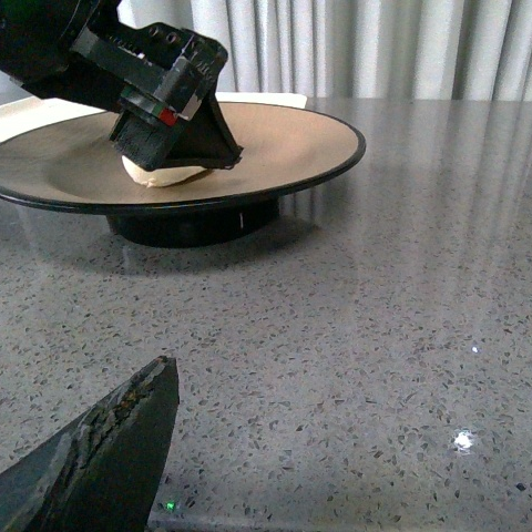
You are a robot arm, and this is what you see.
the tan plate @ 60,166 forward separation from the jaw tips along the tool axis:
0.196 metres
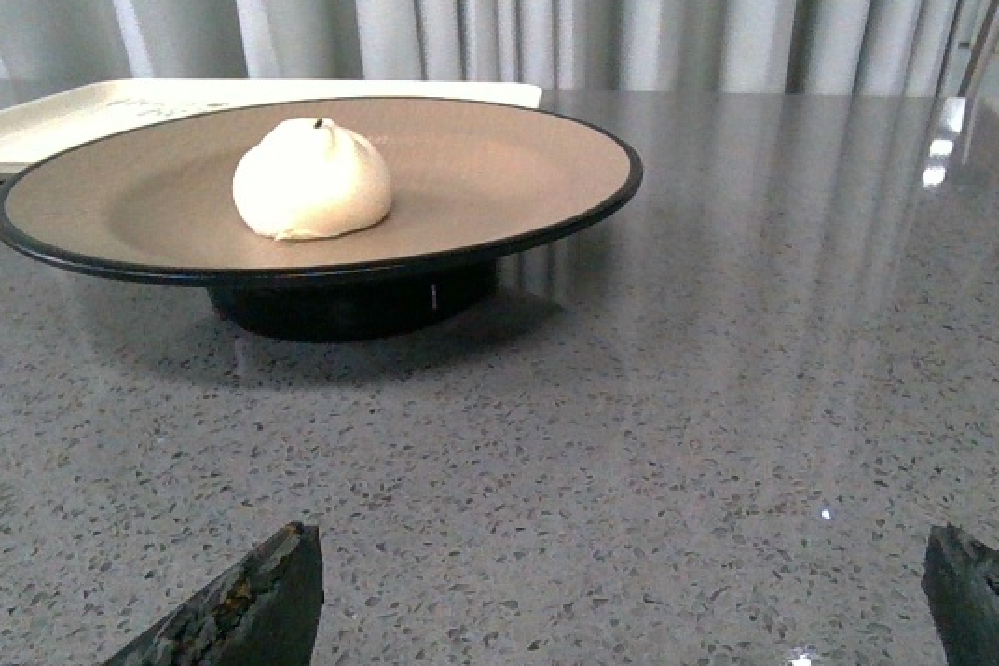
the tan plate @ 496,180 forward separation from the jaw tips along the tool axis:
0.253 metres
